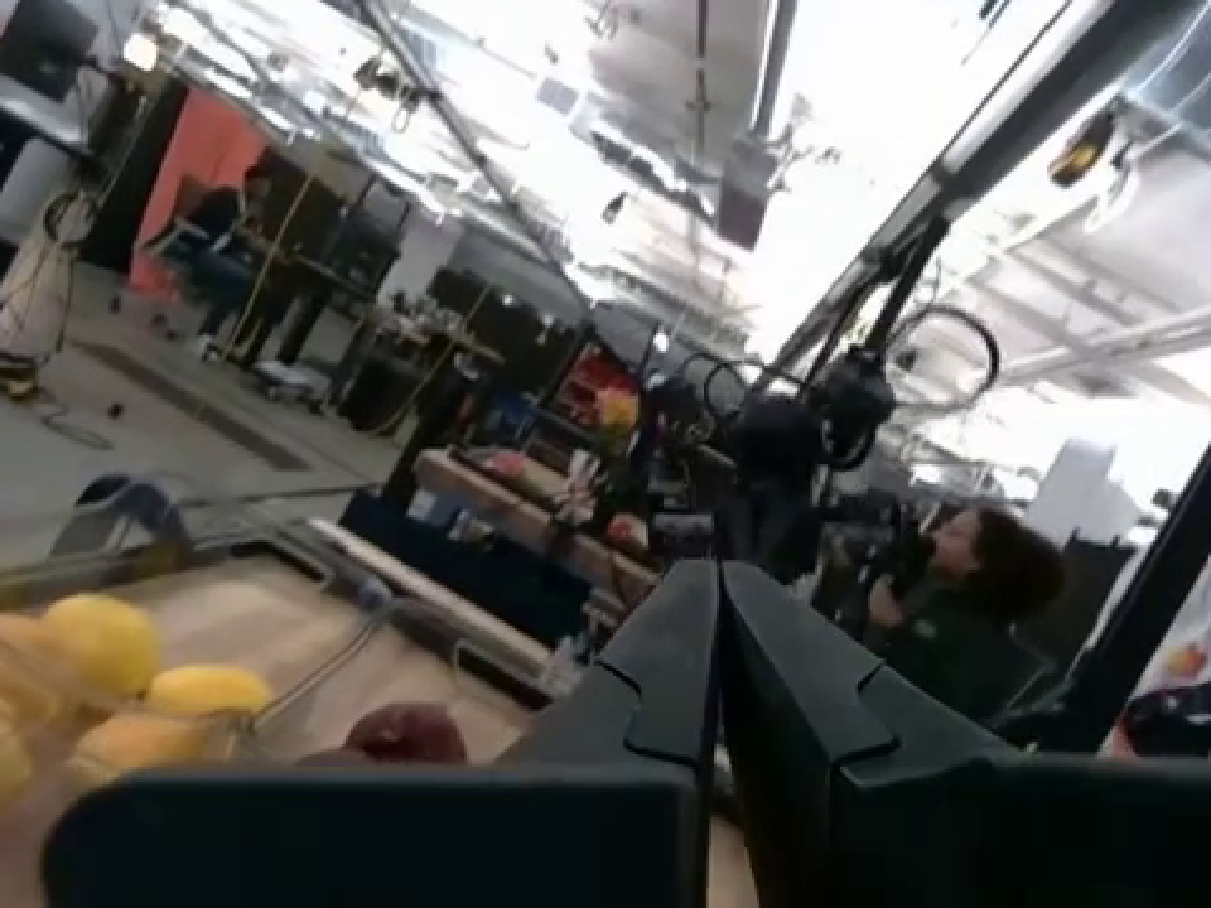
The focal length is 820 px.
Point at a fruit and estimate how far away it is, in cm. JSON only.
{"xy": [107, 634], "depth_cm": 42.4}
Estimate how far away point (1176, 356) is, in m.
4.327
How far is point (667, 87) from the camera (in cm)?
487.2
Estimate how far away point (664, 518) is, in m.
0.608
